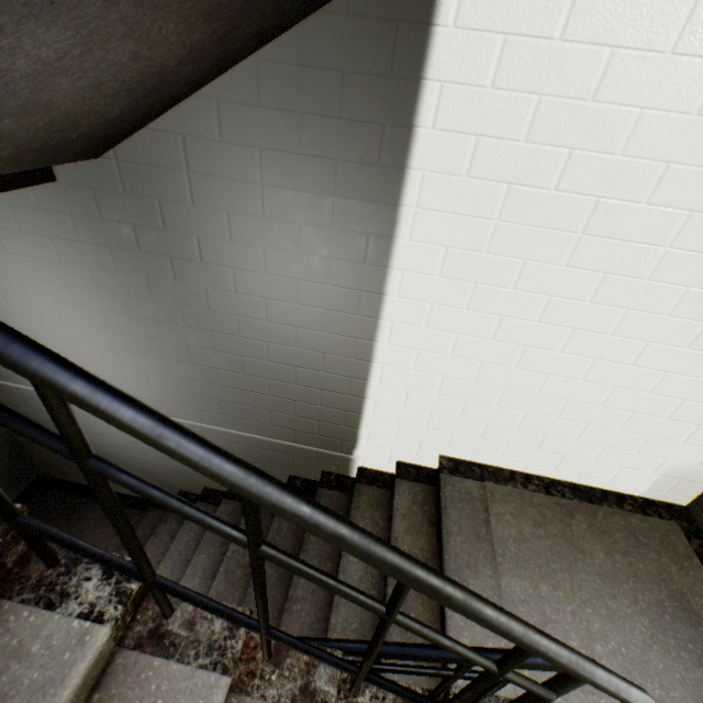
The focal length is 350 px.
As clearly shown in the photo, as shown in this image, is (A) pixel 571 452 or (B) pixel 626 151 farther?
(A) pixel 571 452

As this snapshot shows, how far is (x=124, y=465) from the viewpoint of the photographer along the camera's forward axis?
365 cm

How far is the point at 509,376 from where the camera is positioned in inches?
87.6

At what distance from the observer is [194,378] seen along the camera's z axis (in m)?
2.72

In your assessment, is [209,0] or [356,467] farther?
[356,467]

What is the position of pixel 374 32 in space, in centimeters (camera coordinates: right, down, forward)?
(9, -128, 141)

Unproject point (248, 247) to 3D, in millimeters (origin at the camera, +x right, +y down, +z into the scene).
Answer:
(-592, -598, 2025)

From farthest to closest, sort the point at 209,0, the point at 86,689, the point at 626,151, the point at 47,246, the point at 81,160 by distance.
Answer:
the point at 47,246, the point at 81,160, the point at 626,151, the point at 209,0, the point at 86,689

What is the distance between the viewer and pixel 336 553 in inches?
101

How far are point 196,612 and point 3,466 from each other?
406 cm

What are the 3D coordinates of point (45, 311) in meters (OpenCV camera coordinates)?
(-2.25, -0.29, 2.59)

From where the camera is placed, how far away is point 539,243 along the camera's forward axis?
175 cm

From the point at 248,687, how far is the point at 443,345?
5.80ft

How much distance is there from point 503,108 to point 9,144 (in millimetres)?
1865

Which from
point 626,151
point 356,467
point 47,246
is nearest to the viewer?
point 626,151

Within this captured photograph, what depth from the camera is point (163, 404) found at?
2.97 metres

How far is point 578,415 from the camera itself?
231 centimetres

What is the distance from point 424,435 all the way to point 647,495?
1714 millimetres

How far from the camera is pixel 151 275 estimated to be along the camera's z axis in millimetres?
2248

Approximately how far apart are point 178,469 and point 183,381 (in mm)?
1276

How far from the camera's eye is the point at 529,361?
7.02 feet

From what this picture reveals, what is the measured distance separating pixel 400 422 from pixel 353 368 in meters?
0.58
